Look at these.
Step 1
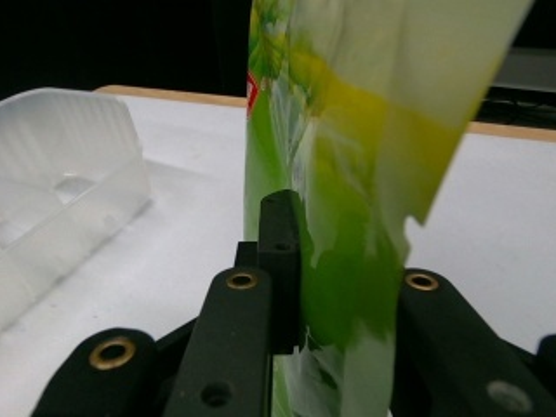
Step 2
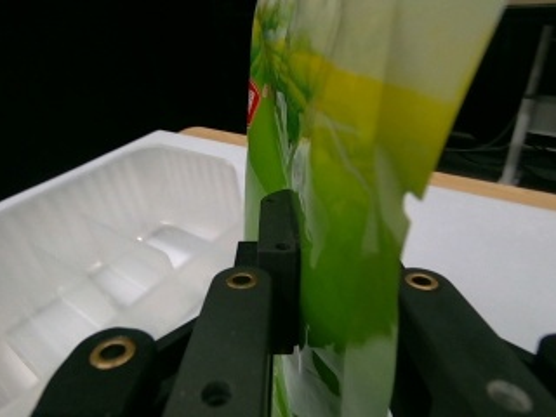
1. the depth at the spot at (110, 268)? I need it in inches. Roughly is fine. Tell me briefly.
About 14 inches.
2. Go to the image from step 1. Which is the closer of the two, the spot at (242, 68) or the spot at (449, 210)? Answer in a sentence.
The spot at (449, 210) is nearer the lens.
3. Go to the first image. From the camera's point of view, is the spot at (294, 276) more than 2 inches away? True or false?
true
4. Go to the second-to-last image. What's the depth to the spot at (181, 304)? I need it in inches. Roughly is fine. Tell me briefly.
Estimated at 10 inches.
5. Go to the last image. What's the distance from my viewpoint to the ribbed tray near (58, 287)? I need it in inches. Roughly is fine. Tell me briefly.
Close to 13 inches.
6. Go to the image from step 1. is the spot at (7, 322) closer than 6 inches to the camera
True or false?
false
